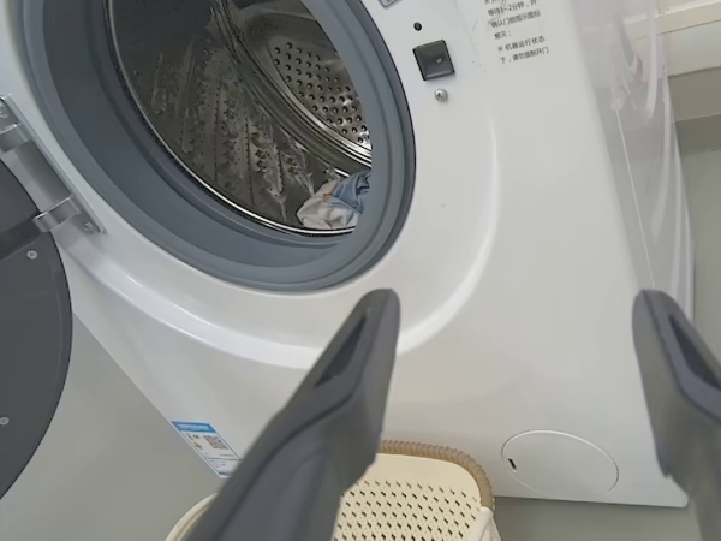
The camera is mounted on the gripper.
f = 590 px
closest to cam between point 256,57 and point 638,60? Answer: point 638,60
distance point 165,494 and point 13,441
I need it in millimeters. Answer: 322
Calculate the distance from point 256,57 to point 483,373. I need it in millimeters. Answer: 478
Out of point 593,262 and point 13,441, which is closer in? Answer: point 593,262
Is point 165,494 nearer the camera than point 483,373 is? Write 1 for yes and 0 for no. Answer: 0
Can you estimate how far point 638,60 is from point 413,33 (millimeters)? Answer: 207
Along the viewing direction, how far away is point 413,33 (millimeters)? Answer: 324
